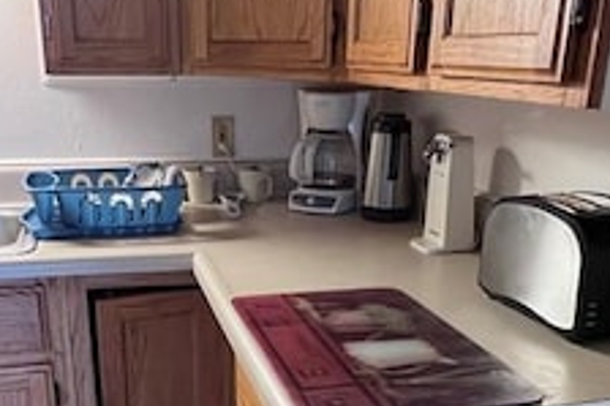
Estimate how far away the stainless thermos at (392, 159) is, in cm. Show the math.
Edge pixels: (394, 111), (387, 221)
Real span parallel to the image plane ≈ 27.3 cm
Span in pixels = √((394 − 387)² + (221 − 111)²) = 110 px
Focal length ≈ 710 px
Distance from the camera = focal length × real span / span in pixels = 710 × 27.3 / 110 = 176.2 cm
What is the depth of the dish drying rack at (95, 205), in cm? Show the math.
Edge pixels: (27, 208), (185, 198)
Real span parallel to the image plane ≈ 37.4 cm
Span in pixels = √((185 − 27)² + (208 − 198)²) = 158 px
Distance from the camera = focal length × real span / span in pixels = 710 × 37.4 / 158 = 168.1 cm
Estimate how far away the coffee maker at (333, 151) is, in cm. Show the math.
Edge pixels: (332, 87), (321, 214)
Real span parallel to the image plane ≈ 34.2 cm
Span in pixels = √((332 − 321)² + (214 − 87)²) = 127 px
Distance from the camera = focal length × real span / span in pixels = 710 × 34.2 / 127 = 191.2 cm
